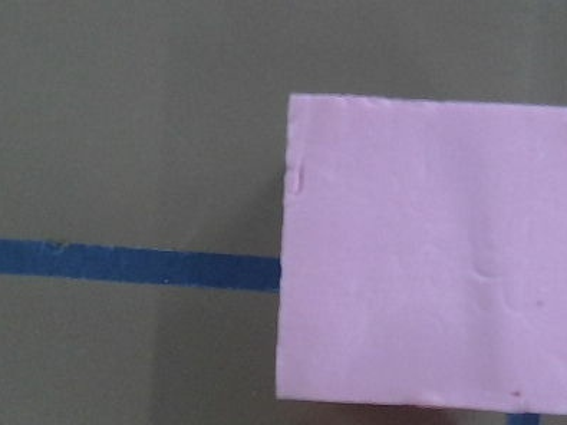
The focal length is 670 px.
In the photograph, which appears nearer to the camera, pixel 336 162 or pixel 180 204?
pixel 336 162

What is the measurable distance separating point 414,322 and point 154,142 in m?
0.099

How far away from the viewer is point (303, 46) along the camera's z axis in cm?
19.3

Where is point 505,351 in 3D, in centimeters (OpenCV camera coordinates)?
(4.3, 2.7, 12.4)

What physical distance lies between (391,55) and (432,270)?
0.086 meters

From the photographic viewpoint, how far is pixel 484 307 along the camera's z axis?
0.125m

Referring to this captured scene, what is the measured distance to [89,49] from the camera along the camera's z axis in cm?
19.6

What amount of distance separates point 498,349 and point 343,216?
0.040 metres

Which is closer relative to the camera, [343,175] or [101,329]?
[343,175]

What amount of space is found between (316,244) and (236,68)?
0.270 feet

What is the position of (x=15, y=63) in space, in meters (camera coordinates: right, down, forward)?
(-0.075, -0.041, 0.197)

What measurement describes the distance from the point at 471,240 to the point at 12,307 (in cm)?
13.0

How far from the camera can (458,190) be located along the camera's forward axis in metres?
0.128

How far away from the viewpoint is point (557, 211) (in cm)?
12.6

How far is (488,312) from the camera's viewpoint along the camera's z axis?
125 mm

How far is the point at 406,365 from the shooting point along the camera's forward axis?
125mm

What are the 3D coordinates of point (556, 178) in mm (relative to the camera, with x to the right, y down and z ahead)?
(53, -7, 127)

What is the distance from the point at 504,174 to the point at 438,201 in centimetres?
1.4

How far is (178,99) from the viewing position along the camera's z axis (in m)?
0.194

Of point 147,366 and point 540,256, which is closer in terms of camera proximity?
point 540,256

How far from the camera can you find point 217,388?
18.6 cm
